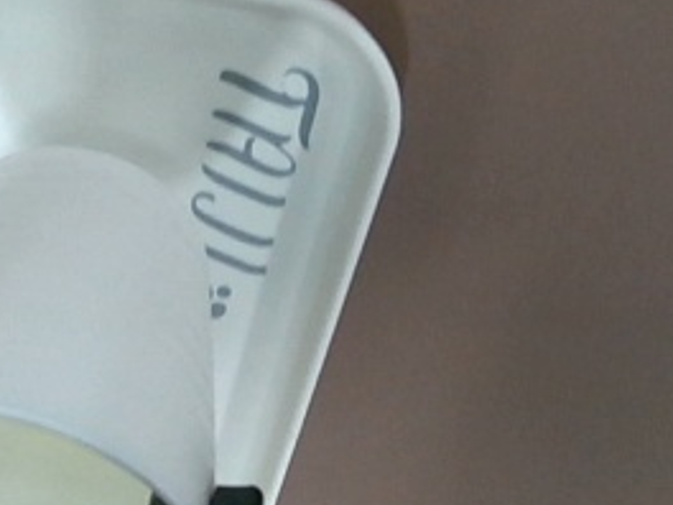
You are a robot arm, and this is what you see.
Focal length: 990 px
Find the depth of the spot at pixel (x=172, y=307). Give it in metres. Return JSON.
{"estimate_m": 0.167}
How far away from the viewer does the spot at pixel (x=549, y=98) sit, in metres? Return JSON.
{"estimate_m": 0.243}
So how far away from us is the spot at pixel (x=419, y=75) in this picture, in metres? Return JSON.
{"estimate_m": 0.236}
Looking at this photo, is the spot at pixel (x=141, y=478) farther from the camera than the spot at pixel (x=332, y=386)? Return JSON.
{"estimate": false}
